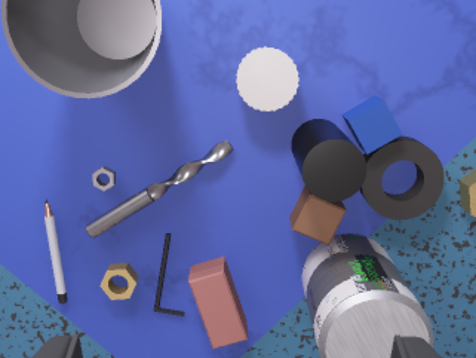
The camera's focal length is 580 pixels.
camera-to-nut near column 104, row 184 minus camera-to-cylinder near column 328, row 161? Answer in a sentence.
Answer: The nut near column 104, row 184 is farther from the camera than the cylinder near column 328, row 161 by 8.5 centimetres.
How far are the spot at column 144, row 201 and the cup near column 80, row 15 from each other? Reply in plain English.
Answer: Straight-line distance, the spot at column 144, row 201 to the cup near column 80, row 15: 14.6 centimetres.
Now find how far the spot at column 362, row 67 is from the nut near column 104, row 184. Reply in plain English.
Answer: Straight-line distance, the nut near column 104, row 184 to the spot at column 362, row 67: 21.8 centimetres.
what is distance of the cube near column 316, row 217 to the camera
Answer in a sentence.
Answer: From where the picture was taken, the cube near column 316, row 217 is about 43.5 centimetres away.
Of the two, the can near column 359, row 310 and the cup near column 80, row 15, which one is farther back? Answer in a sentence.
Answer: In terms of distance to the camera, between the can near column 359, row 310 and the cup near column 80, row 15 the larger belongs to the cup.
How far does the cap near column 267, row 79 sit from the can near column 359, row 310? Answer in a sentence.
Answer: The cap near column 267, row 79 lies at a distance from the can near column 359, row 310 of about 16.9 centimetres.
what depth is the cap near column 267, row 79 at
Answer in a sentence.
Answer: The camera is separated from the cap near column 267, row 79 by 41.3 centimetres.
